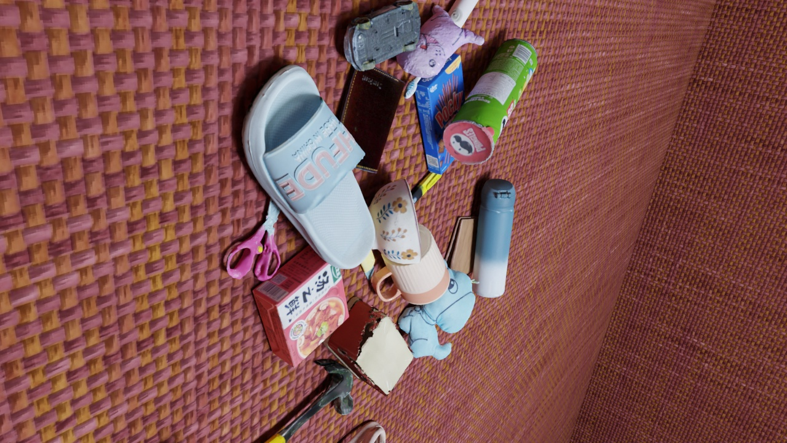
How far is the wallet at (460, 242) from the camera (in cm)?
104.3
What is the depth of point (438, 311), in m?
0.938
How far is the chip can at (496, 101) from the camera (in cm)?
82.6
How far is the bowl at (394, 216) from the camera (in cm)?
74.7
